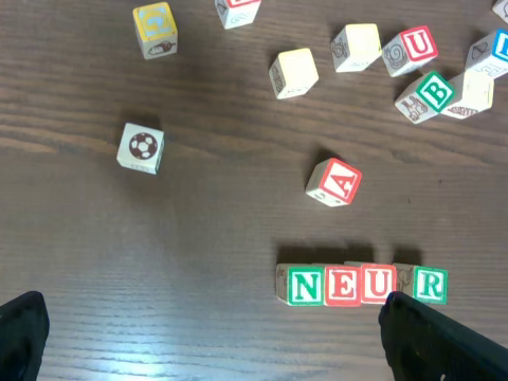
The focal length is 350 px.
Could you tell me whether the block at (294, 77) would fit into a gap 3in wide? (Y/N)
Y
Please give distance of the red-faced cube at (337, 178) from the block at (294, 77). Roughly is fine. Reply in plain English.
Straight-line distance, the red-faced cube at (337, 178) to the block at (294, 77): 4in.
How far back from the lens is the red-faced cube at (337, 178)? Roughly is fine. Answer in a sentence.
The camera sees the red-faced cube at (337, 178) at a depth of 11in.
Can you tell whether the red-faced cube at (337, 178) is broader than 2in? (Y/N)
N
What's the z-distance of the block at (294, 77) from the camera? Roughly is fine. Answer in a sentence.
The picture puts the block at (294, 77) at a depth of 11in.
